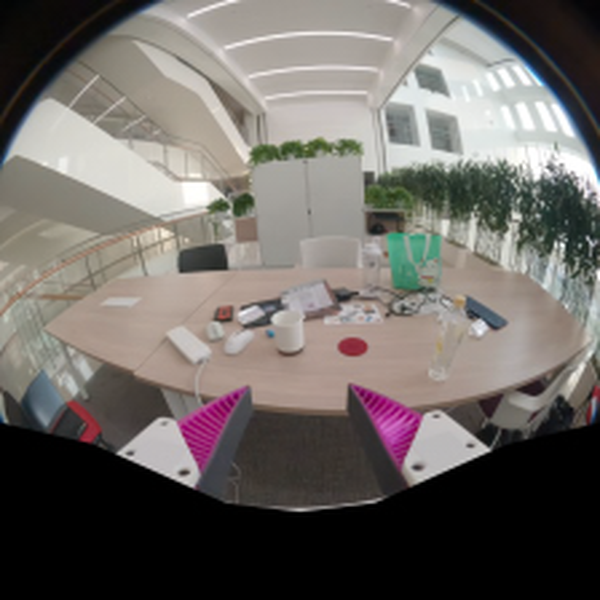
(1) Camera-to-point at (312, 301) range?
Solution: ~937 mm
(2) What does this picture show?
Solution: A fisheye view from a gripper shows a cluttered wooden table in a bright, modern indoor space with plants and chairs around it.
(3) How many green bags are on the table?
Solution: One
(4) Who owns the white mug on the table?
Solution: I can't tell from the photo who owns the mug.
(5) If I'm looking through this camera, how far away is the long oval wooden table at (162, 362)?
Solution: ~650 mm
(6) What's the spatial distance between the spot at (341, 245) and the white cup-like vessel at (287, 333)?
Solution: ~956 mm
